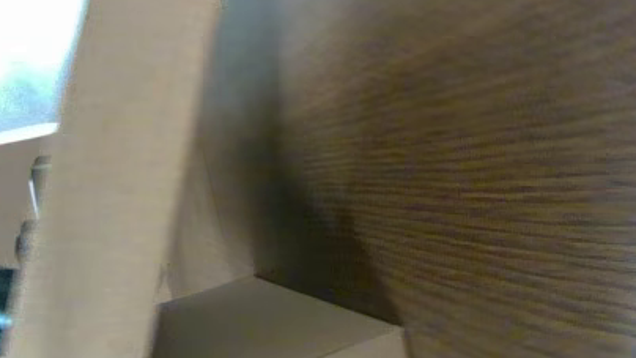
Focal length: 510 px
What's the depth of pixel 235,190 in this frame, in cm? approx. 35.8cm
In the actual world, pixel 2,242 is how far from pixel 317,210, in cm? approx. 79.9cm
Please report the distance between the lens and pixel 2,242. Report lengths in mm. approx. 829mm
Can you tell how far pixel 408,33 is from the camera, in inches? approx. 5.9in
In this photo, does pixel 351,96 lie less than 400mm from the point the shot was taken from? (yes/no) yes
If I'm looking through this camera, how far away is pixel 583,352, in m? approx. 0.118m
